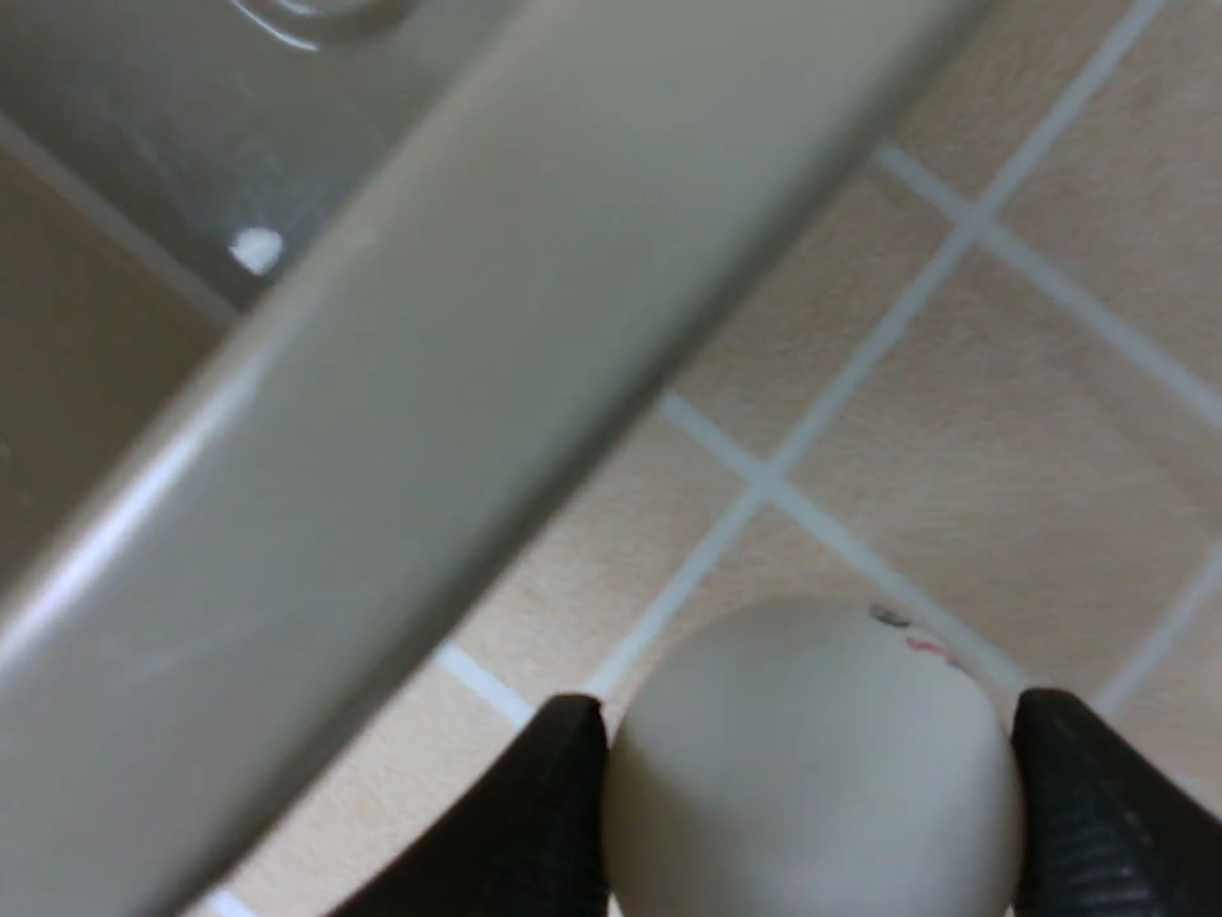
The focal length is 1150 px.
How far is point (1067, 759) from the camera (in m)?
0.100
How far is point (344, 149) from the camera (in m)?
0.140
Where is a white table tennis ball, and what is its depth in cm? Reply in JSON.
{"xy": [814, 791], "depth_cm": 9.8}
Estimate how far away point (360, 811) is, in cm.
13.9
